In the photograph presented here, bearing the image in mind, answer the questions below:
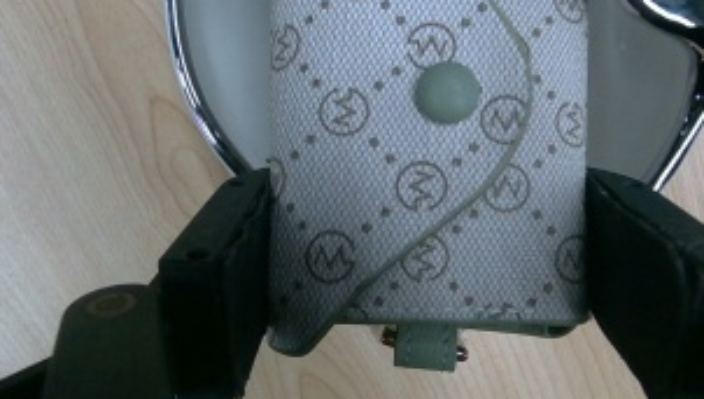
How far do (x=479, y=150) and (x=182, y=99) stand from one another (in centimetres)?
14.1

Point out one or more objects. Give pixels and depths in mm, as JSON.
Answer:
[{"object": "round grey snap button", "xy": [446, 94], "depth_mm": 75}]

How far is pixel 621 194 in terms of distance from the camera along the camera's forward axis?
0.258ft

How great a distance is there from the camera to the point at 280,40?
0.080 meters

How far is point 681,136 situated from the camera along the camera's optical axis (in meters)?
0.105

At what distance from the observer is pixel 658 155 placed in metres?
0.108

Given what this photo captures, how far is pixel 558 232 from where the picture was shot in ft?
0.261

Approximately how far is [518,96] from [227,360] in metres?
0.058

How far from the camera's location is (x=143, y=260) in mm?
198

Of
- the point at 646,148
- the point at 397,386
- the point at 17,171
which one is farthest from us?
the point at 397,386

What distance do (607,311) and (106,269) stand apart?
177mm

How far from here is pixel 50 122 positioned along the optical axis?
0.600 ft

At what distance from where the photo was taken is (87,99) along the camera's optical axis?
0.183 m

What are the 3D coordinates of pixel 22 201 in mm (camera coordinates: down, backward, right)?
(0, -187, -117)

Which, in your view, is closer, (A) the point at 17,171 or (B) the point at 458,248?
(B) the point at 458,248

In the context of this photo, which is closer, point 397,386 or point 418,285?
point 418,285

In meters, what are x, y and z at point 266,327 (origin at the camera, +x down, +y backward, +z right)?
(0.022, -0.089, -0.014)

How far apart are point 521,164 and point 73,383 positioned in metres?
0.065
